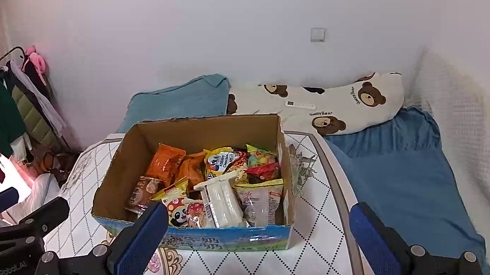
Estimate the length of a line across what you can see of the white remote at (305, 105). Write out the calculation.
Real size ≈ 17.6 cm
Endpoints: (285, 102), (316, 107)
Size in the image = sqrt((316 - 285)^2 + (107 - 102)^2) = 31 px
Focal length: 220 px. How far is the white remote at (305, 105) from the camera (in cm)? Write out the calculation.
Distance from the camera = focal length * real size / size in the image = 220 * 17.6 / 31 = 124.9 cm
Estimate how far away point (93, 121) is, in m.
1.477
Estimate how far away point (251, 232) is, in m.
0.298
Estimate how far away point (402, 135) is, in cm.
107.0
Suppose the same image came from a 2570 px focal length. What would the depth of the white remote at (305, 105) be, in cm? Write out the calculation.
Distance from the camera = focal length * real size / size in the image = 2570 * 17.6 / 31 = 1459.1 cm
